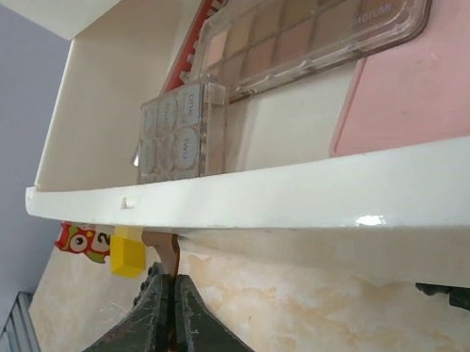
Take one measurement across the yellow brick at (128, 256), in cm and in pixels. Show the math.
Real size ≈ 3.3 cm
Opposite edges: (110, 256), (144, 256)
Size in pixels = 144 - 110 = 34 px
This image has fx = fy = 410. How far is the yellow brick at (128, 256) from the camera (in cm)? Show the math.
Distance from the camera = focal length × real size / size in pixels = 410 × 3.3 / 34 = 39.8 cm
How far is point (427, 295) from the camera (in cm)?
19.4
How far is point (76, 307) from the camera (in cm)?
49.8
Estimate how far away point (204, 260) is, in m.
0.331
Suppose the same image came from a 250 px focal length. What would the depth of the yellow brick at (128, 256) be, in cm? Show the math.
Distance from the camera = focal length × real size / size in pixels = 250 × 3.3 / 34 = 24.3 cm
